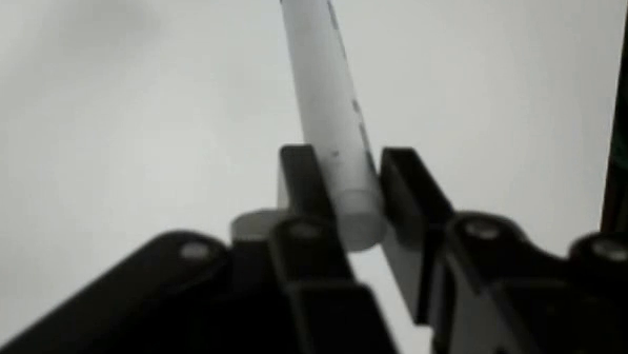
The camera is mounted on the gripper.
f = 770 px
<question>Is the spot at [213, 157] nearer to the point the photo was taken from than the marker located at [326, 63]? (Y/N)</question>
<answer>N</answer>
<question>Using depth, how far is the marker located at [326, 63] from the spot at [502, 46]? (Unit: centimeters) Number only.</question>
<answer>36.8</answer>
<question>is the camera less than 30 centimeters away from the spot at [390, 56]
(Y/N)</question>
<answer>N</answer>
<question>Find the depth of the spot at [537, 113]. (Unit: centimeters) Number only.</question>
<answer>57.2</answer>
